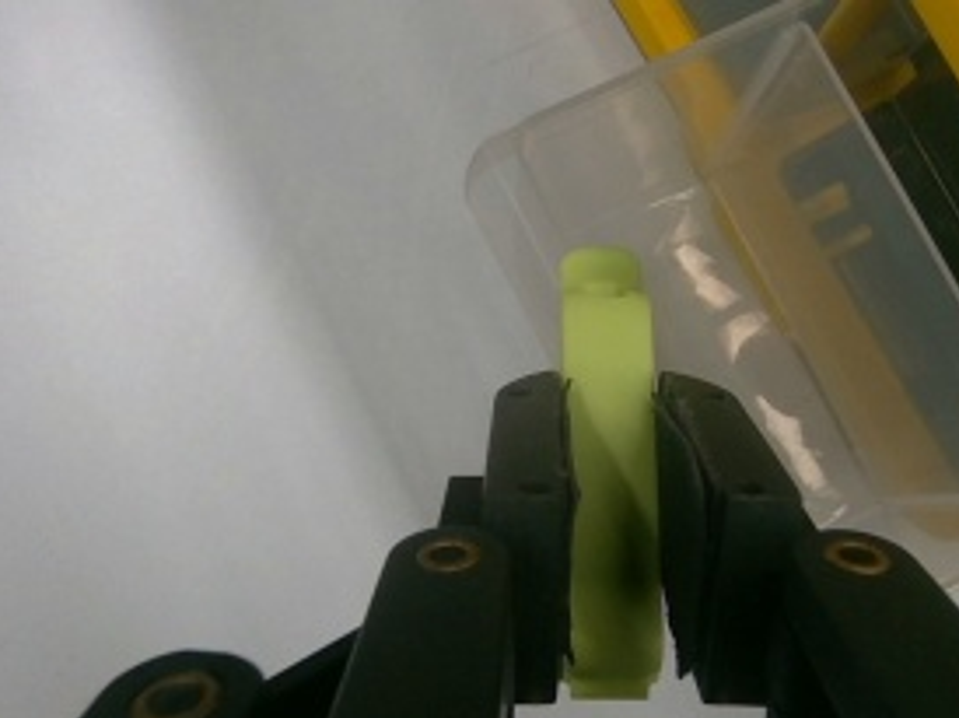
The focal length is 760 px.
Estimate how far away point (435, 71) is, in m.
0.255
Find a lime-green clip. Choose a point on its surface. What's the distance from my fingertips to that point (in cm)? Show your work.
Where the fingertips would meet: at (608, 464), depth ≈ 11.2 cm
Lime-green clip: at (607, 316), depth ≈ 9.6 cm
Ahead = object depth − fingertip depth = 9.6 − 11.2 = -1.6 cm
Right of the fingertips ≈ -0.1 cm
Down from the fingertips ≈ -1.9 cm
Total distance = √(ahead² + right² + down²) = √((-1.6)² + (-0.1)² + (-1.9)²) = 2.5 cm
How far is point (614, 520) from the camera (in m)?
0.094
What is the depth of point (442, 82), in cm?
25.4
